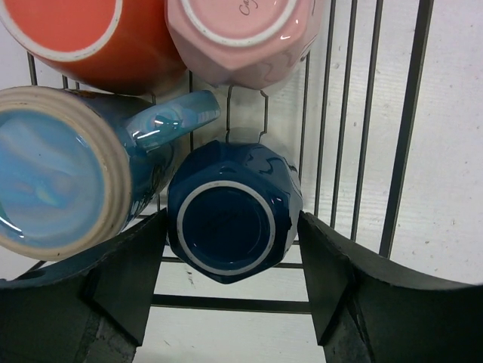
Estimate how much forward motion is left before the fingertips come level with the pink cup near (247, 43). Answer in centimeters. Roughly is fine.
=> 4
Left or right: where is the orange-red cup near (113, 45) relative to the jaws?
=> left
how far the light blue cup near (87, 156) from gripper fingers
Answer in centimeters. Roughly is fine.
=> 7
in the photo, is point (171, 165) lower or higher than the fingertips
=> higher
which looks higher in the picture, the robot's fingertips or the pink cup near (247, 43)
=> the pink cup near (247, 43)
